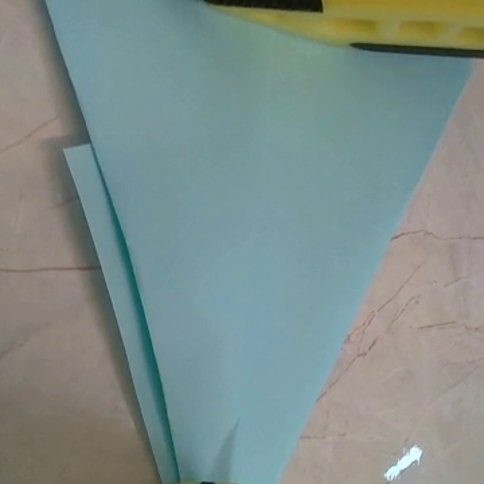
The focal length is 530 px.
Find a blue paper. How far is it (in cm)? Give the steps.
Pixel: (261, 152)
Edge pixels: (164, 402), (258, 27)
Size in pixels = √((258 - 164)² + (402 - 27)²) = 387 px
Actual size ≈ 7.1 cm
Depth = focal length · actual size / size in pixels = 530 · 7.1 / 387 = 9.7 cm
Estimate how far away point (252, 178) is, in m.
0.10
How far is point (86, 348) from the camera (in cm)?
8.2
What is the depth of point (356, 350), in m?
0.12
